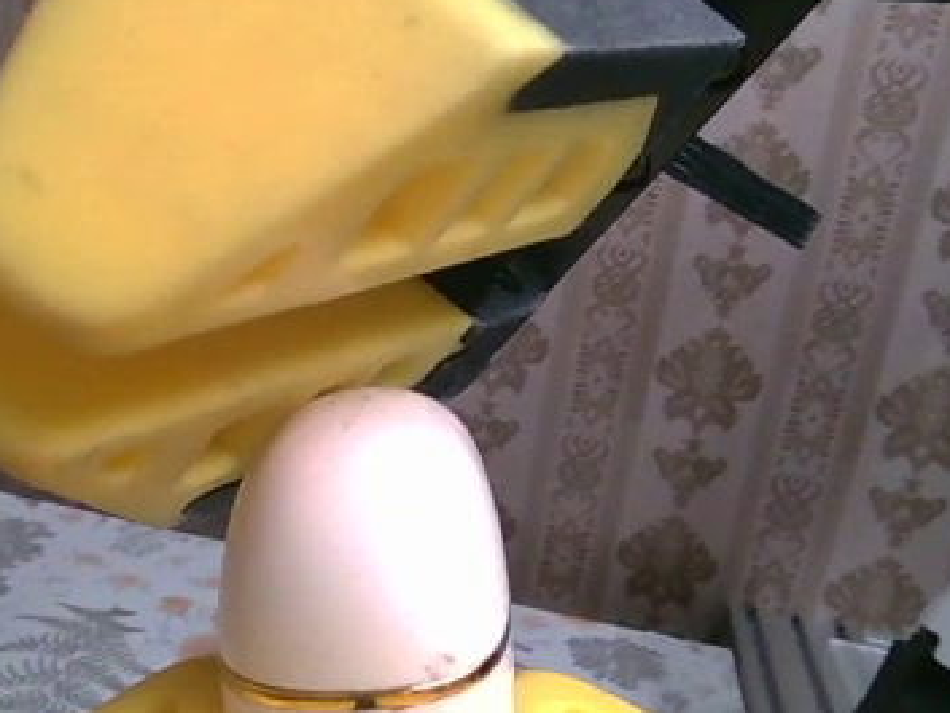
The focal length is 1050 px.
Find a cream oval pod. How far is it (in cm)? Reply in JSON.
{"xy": [367, 652], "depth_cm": 6.9}
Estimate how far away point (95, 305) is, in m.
0.065
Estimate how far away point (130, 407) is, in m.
0.079
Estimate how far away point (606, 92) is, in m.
0.082
